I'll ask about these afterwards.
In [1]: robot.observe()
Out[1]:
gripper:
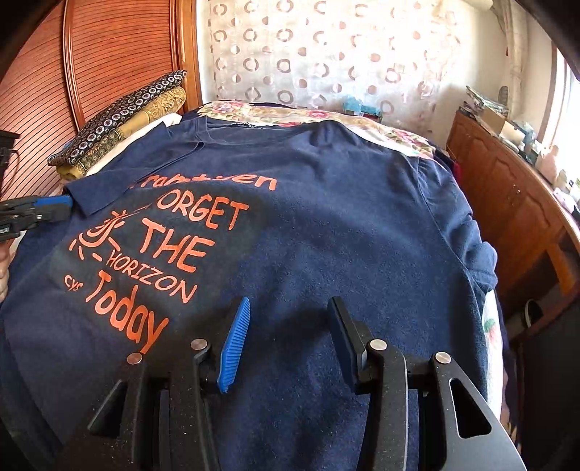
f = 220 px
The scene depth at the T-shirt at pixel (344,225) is 159 millimetres.
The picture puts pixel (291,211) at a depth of 165 millimetres.
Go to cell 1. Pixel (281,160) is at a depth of 225 millimetres.
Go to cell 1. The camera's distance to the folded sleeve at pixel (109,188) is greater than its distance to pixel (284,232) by 38 millimetres.
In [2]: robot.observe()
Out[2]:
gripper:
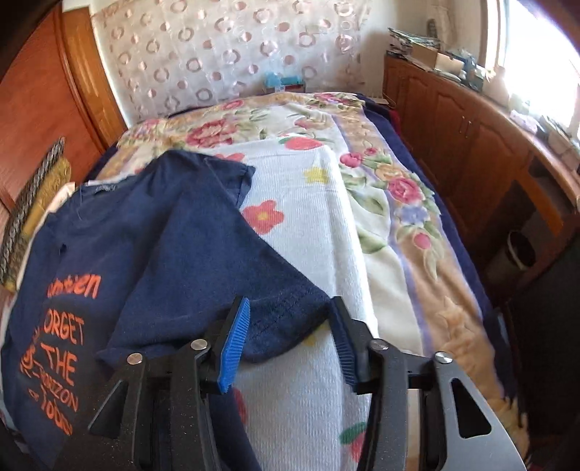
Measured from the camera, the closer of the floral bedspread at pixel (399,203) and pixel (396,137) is the floral bedspread at pixel (399,203).
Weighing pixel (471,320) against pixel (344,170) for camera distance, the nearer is pixel (471,320).
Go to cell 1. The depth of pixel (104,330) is 100 millimetres.
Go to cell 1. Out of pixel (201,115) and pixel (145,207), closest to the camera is pixel (145,207).
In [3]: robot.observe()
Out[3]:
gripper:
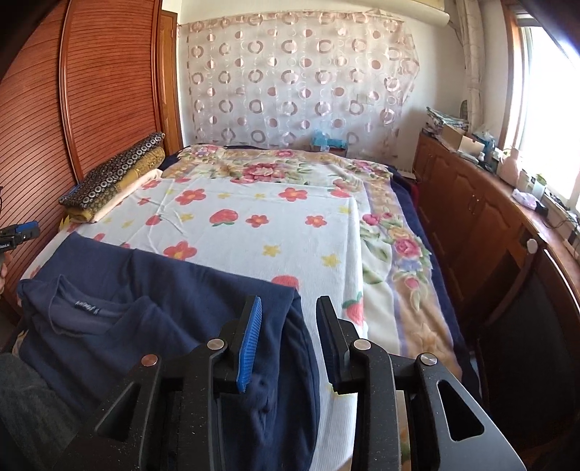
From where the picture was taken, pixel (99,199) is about 345 millimetres away.
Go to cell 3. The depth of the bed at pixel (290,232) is 328 millimetres.
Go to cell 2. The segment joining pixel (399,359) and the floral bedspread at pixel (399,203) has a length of 417 millimetres.
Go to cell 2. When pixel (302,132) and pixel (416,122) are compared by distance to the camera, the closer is pixel (302,132).
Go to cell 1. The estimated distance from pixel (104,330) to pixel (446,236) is 259 millimetres.
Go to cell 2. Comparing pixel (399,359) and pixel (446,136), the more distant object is pixel (446,136).
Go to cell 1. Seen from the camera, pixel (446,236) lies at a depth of 151 millimetres.
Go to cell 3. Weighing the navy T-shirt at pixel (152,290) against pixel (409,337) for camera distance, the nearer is the navy T-shirt at pixel (152,290).
